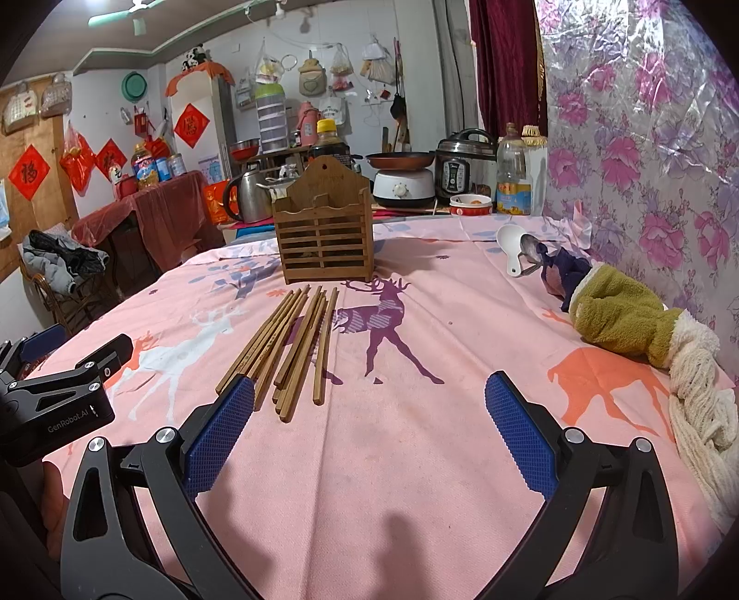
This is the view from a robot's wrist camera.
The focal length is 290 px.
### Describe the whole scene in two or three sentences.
It's a home room with a table covered in a pink cloth printed with deer, holding loose chopsticks, a wooden slatted holder, spoons and some fuzzy fabric items on the right. Behind it are a kettle, a cooker, bottles and other kitchen items, with red decorations on the walls. A black gripper with blue pads is open in the foreground, and part of another one shows at the left.

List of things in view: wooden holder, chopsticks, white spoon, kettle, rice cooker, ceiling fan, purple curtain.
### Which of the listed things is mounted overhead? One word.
Fan

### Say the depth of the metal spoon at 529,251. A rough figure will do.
approximately 18 inches

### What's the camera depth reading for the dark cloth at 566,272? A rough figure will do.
approximately 11 inches

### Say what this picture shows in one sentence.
A gripper with blue pads is open over a table with a pink deer-print cloth, where a bunch of chopsticks lies in front of a slatted wooden holder.

